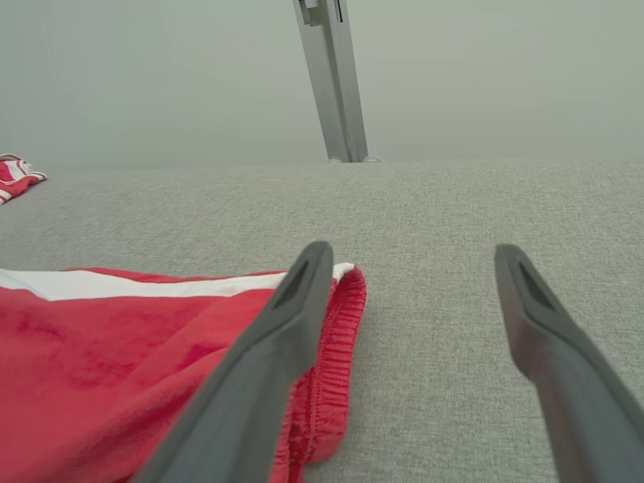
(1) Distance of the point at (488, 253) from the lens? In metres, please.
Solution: 0.264 metres
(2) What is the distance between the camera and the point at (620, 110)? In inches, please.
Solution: 22.6 inches
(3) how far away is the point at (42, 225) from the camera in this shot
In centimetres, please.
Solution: 43.0 centimetres
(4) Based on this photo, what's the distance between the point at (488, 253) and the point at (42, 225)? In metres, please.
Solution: 0.408 metres
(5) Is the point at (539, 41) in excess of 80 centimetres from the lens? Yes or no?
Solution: no
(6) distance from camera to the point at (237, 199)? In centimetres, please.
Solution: 39.9 centimetres
